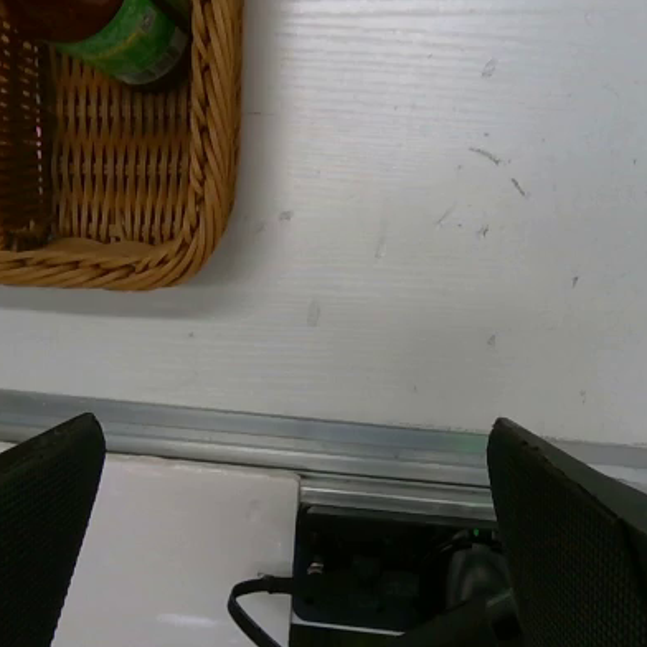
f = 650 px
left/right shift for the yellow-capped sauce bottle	Left: 0.070 meters.
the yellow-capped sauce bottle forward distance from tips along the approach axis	0.157 meters.
